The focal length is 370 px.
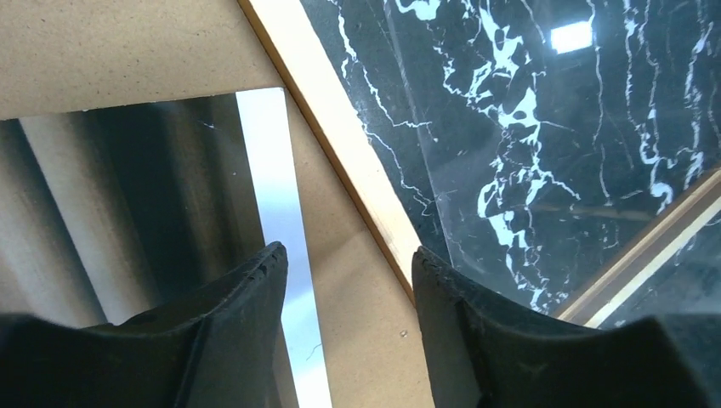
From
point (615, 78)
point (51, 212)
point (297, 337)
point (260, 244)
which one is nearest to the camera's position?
point (51, 212)

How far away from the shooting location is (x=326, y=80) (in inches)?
5.37

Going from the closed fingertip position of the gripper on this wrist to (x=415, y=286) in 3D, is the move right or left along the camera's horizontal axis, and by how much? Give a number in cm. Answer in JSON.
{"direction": "right", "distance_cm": 2.5}

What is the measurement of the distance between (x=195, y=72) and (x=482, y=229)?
0.552 ft

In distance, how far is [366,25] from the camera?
5.87 inches

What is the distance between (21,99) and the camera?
108 mm

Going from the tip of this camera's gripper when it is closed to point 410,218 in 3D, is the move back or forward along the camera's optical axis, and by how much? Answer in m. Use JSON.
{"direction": "forward", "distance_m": 0.039}

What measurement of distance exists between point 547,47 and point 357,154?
12.7 cm

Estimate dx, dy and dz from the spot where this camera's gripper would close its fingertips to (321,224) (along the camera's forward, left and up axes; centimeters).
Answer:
(1.4, 1.2, 1.0)

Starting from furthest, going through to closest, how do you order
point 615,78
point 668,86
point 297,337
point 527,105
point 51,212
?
point 668,86
point 615,78
point 527,105
point 297,337
point 51,212

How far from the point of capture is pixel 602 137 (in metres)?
0.236

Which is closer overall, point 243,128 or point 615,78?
point 243,128

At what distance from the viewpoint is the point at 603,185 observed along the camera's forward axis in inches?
9.94

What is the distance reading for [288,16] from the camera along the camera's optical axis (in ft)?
0.425

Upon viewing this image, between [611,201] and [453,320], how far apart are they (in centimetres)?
24.3

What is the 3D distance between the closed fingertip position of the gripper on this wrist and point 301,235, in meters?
0.024

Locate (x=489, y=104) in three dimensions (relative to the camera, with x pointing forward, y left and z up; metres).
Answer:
(0.188, -0.070, 0.053)

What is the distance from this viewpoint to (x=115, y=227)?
0.130 meters

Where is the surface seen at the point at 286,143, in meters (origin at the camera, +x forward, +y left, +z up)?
(0.143, 0.026, 0.025)

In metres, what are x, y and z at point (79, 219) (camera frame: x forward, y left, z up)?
(0.124, 0.094, -0.004)

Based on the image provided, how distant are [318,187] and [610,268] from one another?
0.823 ft

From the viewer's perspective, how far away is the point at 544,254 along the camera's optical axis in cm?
24.8

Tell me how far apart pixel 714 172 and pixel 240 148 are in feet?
1.267

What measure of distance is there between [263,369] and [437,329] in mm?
53

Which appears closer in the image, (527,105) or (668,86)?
(527,105)

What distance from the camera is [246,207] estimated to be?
0.481ft

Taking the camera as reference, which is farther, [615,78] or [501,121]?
[615,78]
